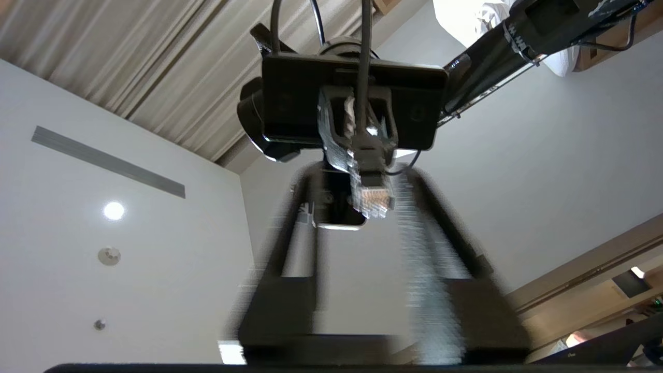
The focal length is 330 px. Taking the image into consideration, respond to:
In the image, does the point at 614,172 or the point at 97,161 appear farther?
the point at 97,161

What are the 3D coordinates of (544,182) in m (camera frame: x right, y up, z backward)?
(0.905, 0.037, -1.435)

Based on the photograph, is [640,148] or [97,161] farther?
[97,161]

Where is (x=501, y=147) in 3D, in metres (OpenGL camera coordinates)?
(0.786, 0.200, -1.568)

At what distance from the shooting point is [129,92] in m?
2.022

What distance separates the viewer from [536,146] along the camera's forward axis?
1.494 metres

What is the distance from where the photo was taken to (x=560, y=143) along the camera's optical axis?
1.445m

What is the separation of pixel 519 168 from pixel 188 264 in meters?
1.706

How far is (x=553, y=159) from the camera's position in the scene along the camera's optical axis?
144.1cm

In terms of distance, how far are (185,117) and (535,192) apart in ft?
6.754

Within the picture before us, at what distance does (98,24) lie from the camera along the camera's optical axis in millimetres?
1743

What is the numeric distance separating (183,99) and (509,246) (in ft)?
6.601

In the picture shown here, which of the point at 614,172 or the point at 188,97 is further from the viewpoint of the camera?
the point at 188,97

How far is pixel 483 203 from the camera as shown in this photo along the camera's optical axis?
1.530 metres

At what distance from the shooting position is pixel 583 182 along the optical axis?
1.357 metres

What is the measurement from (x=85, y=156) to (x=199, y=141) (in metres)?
0.744

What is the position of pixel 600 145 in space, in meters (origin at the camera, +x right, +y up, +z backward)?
(1.086, 0.185, -1.356)

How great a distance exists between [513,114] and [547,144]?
0.681 feet

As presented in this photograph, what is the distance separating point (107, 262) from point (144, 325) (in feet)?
1.060

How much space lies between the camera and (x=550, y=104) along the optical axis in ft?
4.871

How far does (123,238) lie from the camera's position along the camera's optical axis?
1619 mm
